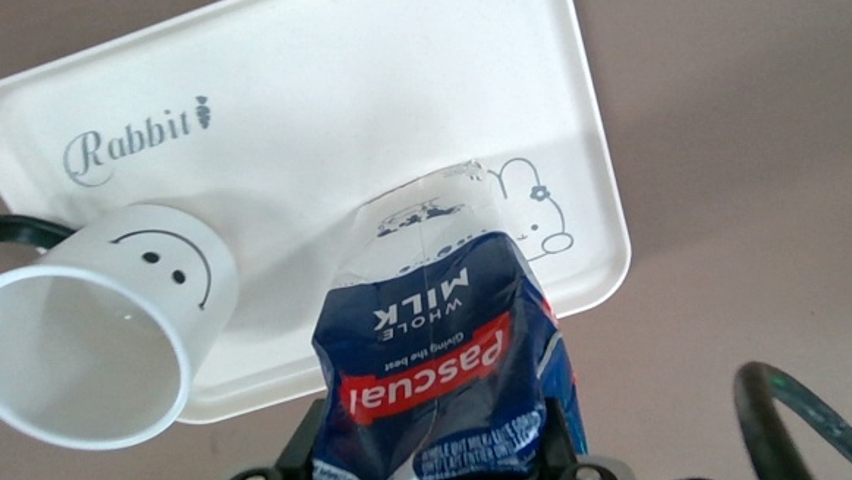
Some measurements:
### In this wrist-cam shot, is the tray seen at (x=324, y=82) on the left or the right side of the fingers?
left

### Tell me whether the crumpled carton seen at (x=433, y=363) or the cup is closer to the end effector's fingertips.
crumpled carton

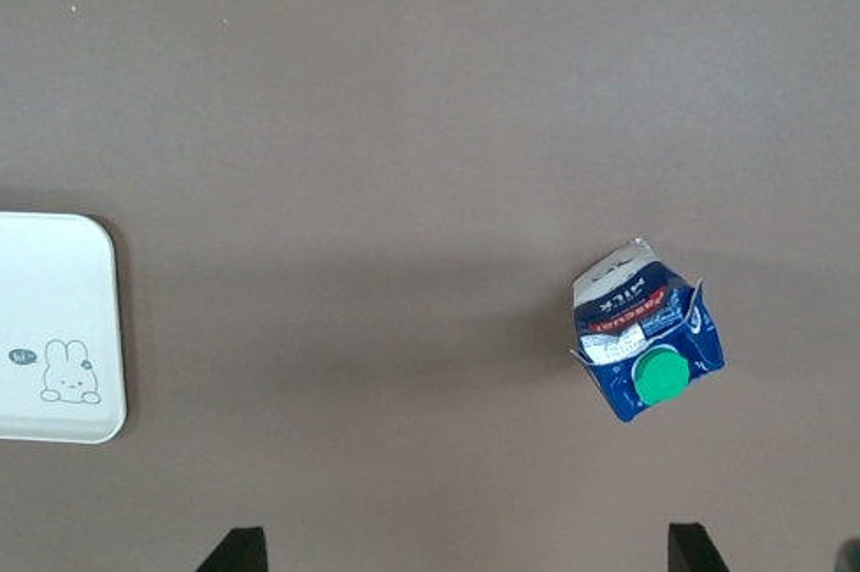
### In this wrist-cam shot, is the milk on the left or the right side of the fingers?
right

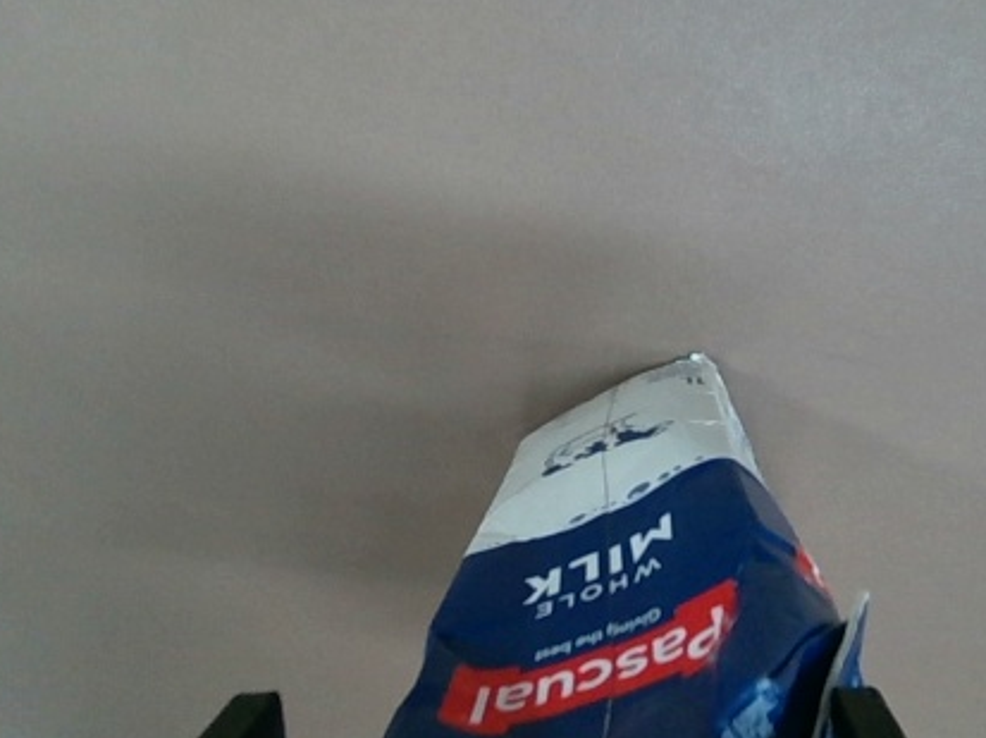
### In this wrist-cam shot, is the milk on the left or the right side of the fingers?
right

